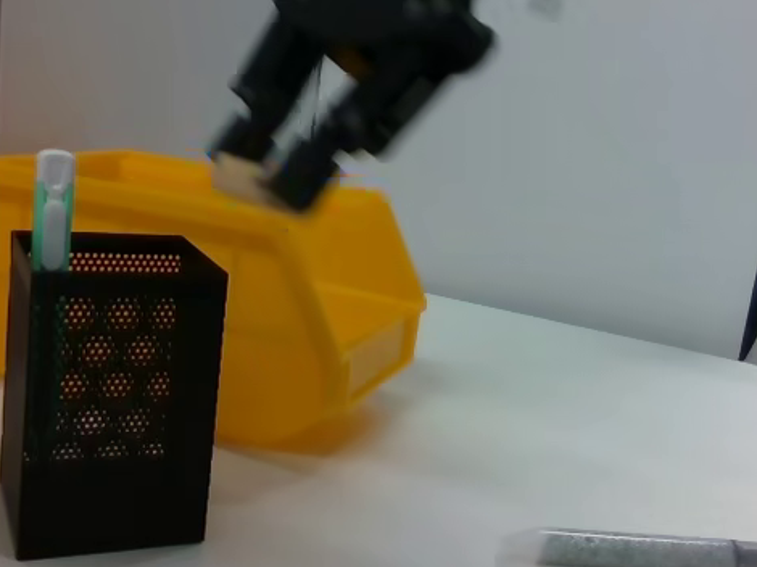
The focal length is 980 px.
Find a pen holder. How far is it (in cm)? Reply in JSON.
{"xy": [111, 335], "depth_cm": 35.5}
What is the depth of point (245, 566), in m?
0.38
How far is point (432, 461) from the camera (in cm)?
49.8
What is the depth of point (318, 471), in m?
0.47
